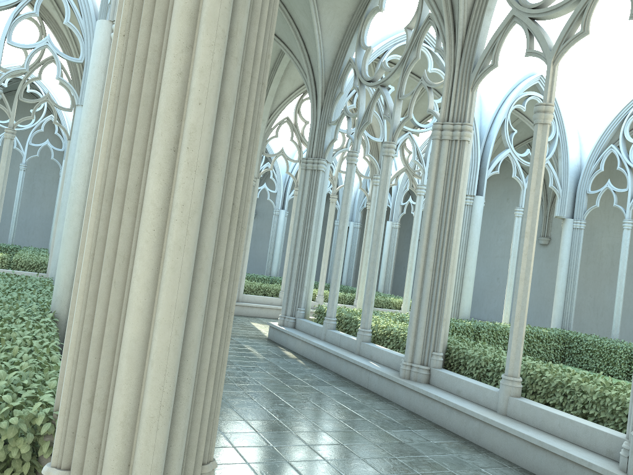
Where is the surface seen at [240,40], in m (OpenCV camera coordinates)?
(-0.34, -0.88, 2.44)

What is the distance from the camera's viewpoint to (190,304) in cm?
235

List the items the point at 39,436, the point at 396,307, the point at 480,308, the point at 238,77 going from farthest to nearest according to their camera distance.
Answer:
the point at 480,308 > the point at 396,307 > the point at 39,436 > the point at 238,77

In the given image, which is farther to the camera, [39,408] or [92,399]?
[39,408]

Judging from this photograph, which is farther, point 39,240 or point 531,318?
point 39,240

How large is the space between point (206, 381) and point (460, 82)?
6700 millimetres

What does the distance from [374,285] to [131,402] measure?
7.38 m

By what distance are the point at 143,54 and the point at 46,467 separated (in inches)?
70.9

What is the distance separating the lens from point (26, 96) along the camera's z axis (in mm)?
24882

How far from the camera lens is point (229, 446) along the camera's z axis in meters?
5.11

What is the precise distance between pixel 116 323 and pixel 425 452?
4386mm

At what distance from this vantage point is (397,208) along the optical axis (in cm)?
2402

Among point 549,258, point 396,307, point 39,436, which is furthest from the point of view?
point 549,258

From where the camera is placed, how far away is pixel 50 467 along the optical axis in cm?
230

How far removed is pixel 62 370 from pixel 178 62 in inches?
62.6

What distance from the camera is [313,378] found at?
28.4 feet

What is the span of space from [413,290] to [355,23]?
6.31 m

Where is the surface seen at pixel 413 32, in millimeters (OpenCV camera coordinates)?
(1658, -3511, 9393)

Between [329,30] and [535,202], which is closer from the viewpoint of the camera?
[535,202]

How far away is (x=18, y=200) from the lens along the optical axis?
21.1 metres

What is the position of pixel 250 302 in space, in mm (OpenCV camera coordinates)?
(-1971, 1934, 16410)

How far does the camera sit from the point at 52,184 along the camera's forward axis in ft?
83.4

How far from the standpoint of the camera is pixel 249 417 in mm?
6101
